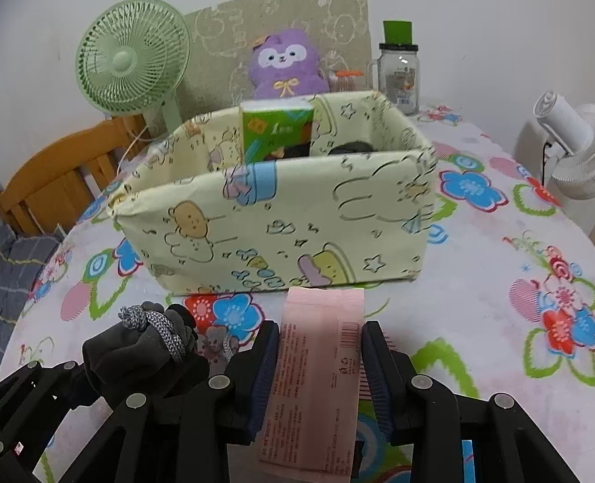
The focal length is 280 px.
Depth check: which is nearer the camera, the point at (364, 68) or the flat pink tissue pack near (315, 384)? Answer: flat pink tissue pack near (315, 384)
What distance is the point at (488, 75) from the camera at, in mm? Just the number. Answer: 480
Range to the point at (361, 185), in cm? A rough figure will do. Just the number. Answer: 13
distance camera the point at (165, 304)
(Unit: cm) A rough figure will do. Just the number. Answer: 21
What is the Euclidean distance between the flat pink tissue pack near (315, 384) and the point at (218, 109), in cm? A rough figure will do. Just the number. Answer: 65
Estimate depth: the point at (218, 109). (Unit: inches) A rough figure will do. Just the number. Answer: 23
